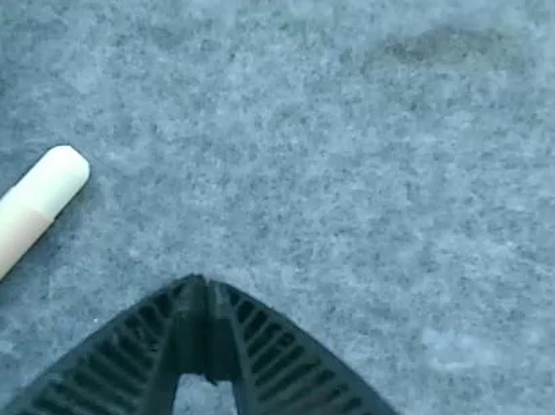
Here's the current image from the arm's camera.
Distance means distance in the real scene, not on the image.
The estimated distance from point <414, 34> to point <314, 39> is 1.0 inches.
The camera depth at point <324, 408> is 3.6 inches.
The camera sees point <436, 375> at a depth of 5.4 inches.
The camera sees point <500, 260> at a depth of 5.7 inches.
